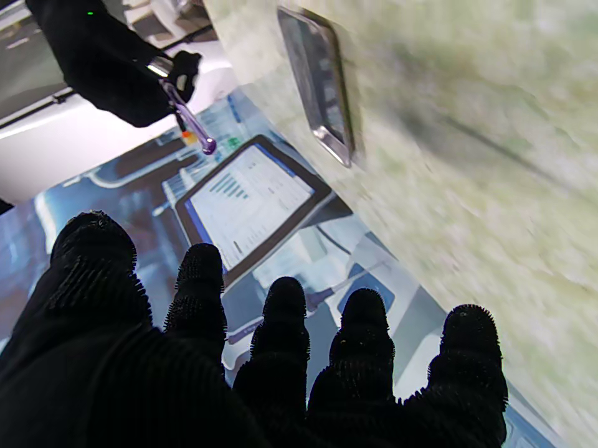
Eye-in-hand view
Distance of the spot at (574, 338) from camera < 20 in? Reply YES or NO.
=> YES
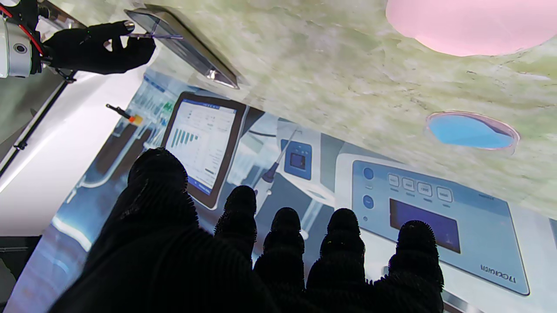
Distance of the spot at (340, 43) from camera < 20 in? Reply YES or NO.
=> YES
